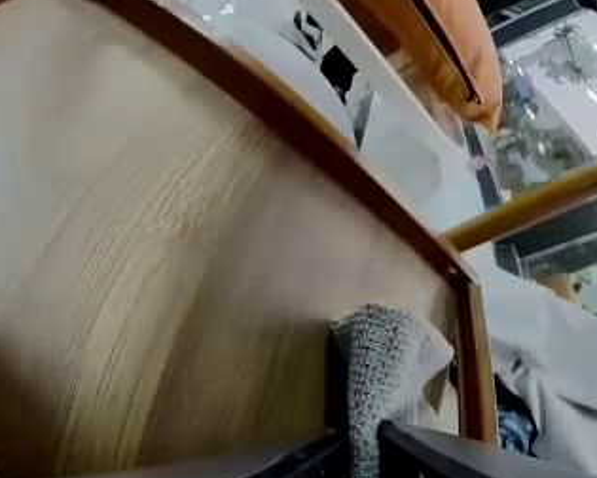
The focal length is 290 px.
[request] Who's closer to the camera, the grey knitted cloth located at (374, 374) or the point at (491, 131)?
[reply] the grey knitted cloth located at (374, 374)
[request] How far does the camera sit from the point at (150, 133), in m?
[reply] 0.090 meters
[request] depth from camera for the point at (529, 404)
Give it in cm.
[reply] 20.5 centimeters
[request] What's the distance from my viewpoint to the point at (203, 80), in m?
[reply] 0.110 meters
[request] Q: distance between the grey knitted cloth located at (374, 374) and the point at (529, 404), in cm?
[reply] 27.0 centimeters
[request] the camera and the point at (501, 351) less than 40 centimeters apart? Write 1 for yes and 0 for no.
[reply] 1
